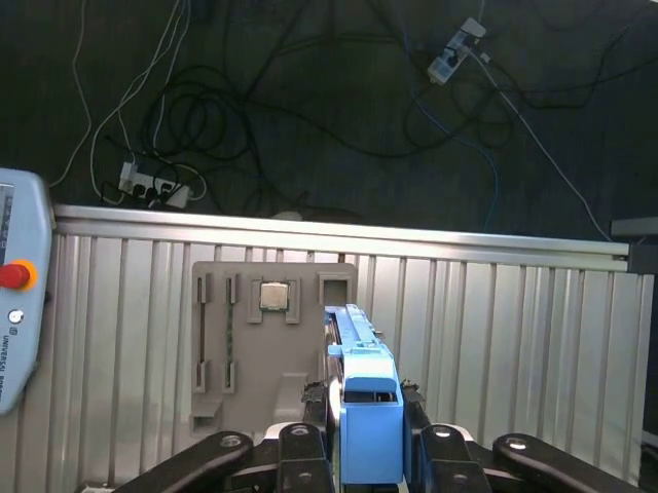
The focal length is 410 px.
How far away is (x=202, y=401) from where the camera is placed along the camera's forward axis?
511 mm

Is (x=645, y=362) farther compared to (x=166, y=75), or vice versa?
(x=166, y=75)

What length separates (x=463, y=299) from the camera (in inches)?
20.82

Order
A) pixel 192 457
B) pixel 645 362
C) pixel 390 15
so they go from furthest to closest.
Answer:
pixel 390 15 > pixel 645 362 > pixel 192 457

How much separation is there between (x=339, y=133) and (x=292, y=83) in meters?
0.224

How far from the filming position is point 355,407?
0.436ft

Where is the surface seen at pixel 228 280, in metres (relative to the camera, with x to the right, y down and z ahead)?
(-0.120, 0.035, 0.489)

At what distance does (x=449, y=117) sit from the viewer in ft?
4.420

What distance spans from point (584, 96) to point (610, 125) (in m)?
0.134

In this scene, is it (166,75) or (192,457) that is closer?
(192,457)

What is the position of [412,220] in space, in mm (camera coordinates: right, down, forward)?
(280, -104, 1358)

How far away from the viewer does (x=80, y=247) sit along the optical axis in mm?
514

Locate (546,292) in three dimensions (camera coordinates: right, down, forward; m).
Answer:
(0.286, 0.053, 0.531)

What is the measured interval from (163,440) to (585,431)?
55.4 centimetres

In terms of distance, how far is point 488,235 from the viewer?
52.6 cm

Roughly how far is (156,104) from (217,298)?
1.085 metres

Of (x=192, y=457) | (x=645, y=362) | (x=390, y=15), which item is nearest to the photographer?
(x=192, y=457)

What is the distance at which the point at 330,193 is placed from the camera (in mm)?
1346

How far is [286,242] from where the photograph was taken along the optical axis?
522 mm

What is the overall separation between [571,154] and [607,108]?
20.0 cm

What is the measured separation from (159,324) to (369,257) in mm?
282

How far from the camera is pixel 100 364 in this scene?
1.699ft
